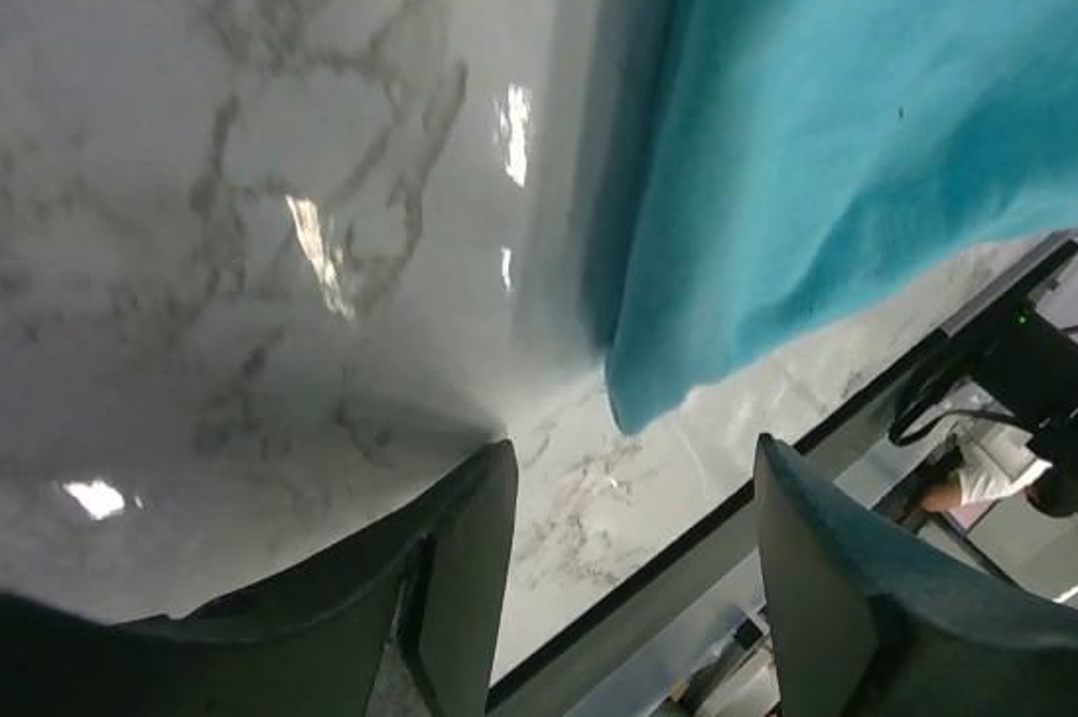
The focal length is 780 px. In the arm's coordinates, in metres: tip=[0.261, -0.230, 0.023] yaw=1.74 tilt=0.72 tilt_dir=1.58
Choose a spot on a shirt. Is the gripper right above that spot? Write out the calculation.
Shirt: at (866, 138)
Going straight down, the gripper lands at: (569, 392)
Offset right in the image ≈ 0.056 m
Offset up in the image ≈ 0.044 m
Image right, in the arm's axes = (cos(yaw), sin(yaw)) = (cos(1.74), sin(1.74)) = (-0.168, 0.986)
Image up, in the arm's axes = (-sin(yaw), cos(yaw)) = (-0.986, -0.168)
Move = offset right × image right + offset up × image up = 0.056 × (-0.168, 0.986) + 0.044 × (-0.986, -0.168) = (-0.053, 0.048) m
Target = tip + move = (0.261, -0.230) + (-0.053, 0.048) = (0.208, -0.182) m
Length of the move = √((-0.053)² + 0.048²) = 0.072 m
Lined up (within 0.02 m)? 0.072 ≥ 0.02, so no
